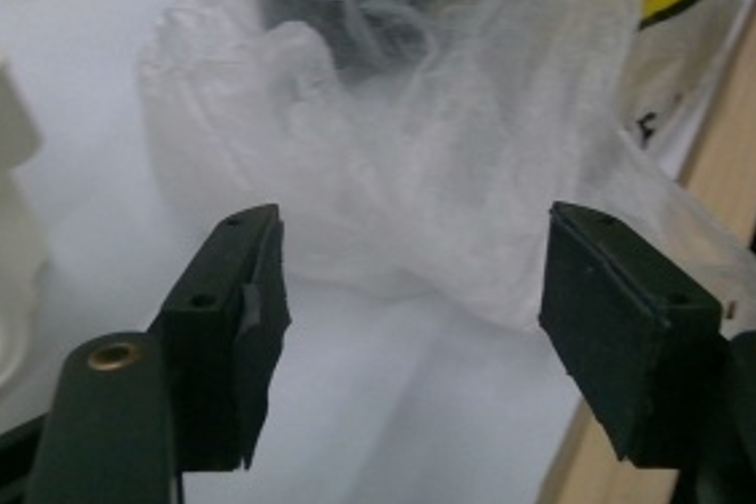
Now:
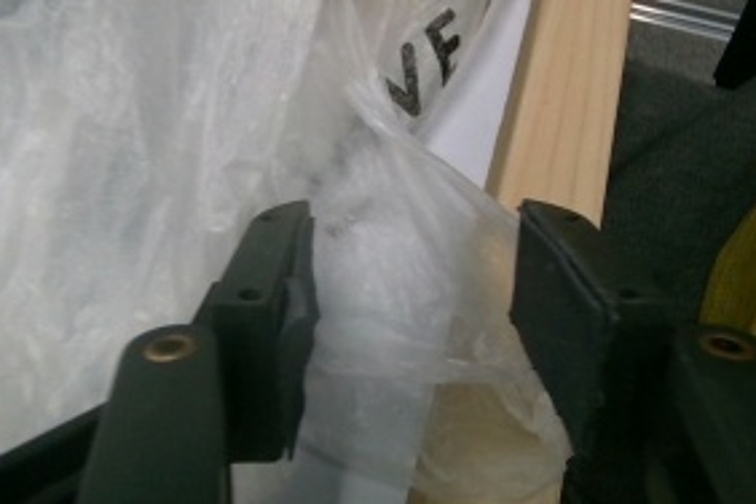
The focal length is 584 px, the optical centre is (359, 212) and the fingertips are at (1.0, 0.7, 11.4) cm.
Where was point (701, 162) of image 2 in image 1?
out of view
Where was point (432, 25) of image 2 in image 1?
[641, 119]
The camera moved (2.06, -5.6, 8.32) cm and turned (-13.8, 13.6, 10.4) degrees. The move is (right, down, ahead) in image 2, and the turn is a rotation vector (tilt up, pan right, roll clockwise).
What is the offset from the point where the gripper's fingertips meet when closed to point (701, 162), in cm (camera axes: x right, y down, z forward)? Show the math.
Match in image 1: out of view, so can't triangulate
Depth ~ 23.7 cm
Right of the camera = (x - centre x) * depth / focal length = (701 - 359) * 23.7 / 584 = 13.9 cm
Down from the camera = (y - centre y) * depth / focal length = (162 - 212) * 23.7 / 584 = -2.0 cm
Offset = (right, down, depth) - fingertips = (13.9, -2.0, 23.7) - (1.0, 0.7, 11.4) = (12.9, -2.7, 12.3) cm
Between the fingers? no
